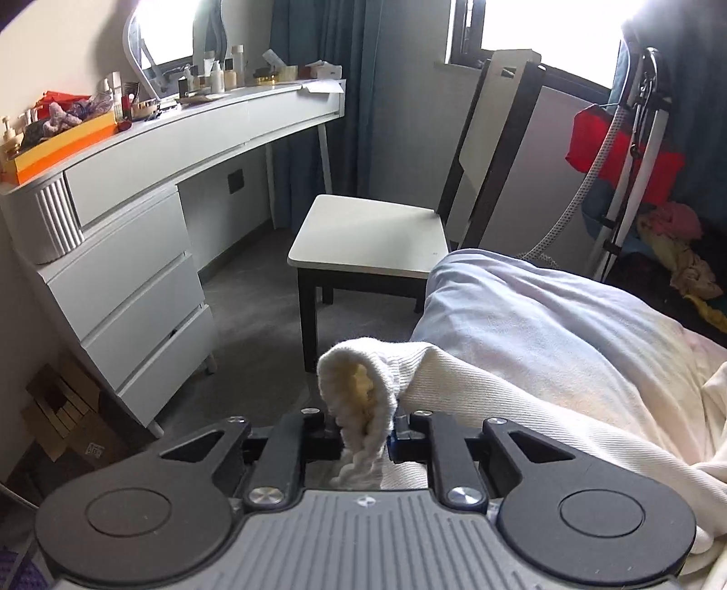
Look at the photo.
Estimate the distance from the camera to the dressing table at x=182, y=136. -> around 60.9 cm
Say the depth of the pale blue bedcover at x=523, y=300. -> around 31.4 cm
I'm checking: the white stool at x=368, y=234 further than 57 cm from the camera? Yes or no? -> yes
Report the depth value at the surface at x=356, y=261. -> around 80.6 cm
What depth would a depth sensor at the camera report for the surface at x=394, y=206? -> around 104.1 cm
